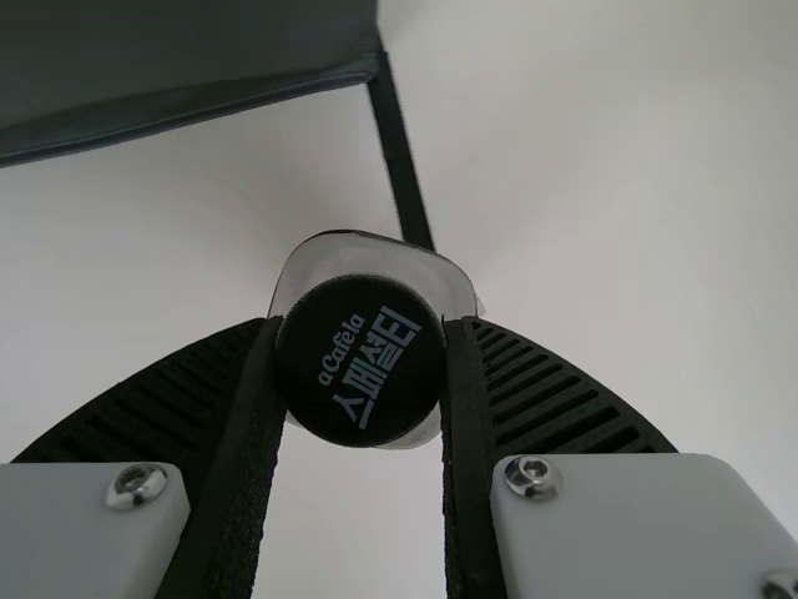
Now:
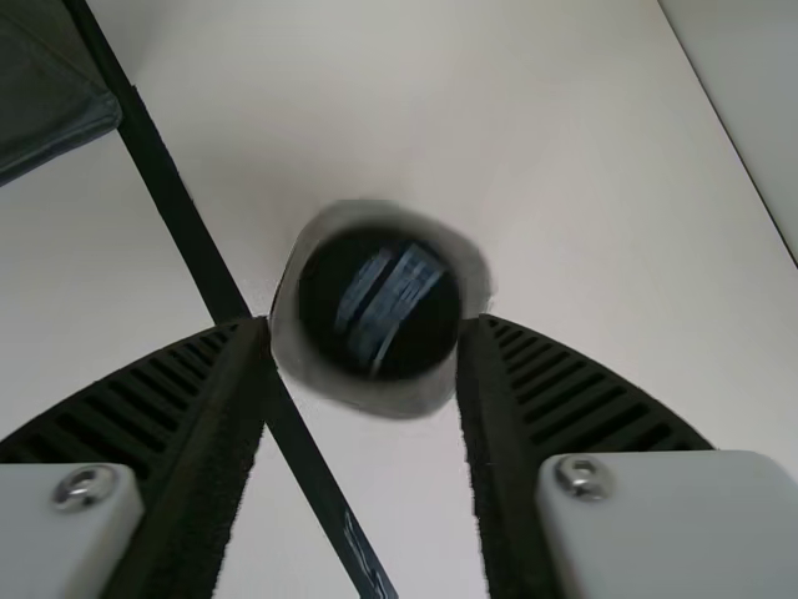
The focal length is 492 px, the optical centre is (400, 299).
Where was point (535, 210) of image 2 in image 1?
[685, 236]
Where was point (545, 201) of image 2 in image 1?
[694, 231]
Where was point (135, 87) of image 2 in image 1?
[386, 54]
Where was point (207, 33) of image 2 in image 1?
[456, 25]
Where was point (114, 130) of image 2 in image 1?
[362, 84]
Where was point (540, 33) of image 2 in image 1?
[721, 93]
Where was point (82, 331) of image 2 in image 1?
[298, 239]
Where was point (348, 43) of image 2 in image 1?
[566, 62]
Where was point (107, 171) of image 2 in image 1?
[350, 115]
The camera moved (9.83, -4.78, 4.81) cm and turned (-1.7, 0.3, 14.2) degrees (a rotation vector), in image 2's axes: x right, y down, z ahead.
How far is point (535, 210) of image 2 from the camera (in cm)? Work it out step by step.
Match in image 1: (685, 236)
Lens distortion: small
Corrected for the turn = (685, 236) rotated by (1.7, -0.3, -14.2) degrees = (657, 153)
Shift in x = 657 - 535 = 122 px
Pixels from centre = 657 - 400 = 257 px
Depth = (focal length · move right - pixels from centre · move ahead) / shift = (492 · 9.83 - 257 · 4.81) / 122 = (4836.36 - 1236.17) / 122 = 3600.19 / 122 = 29.5 cm
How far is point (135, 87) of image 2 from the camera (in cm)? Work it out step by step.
Match in image 1: (386, 54)
Lens distortion: small
Corrected for the turn = (386, 54) rotated by (1.7, -0.3, -14.2) degrees = (321, 47)
Shift in x = 321 - 135 = 186 px
Pixels from centre = 321 - 400 = -79 px
Depth = (focal length · move right - pixels from centre · move ahead) / shift = (492 · 9.83 - (-79) · 4.81) / 186 = (4836.36 - (-379.99)) / 186 = 5216.35 / 186 = 28.0 cm
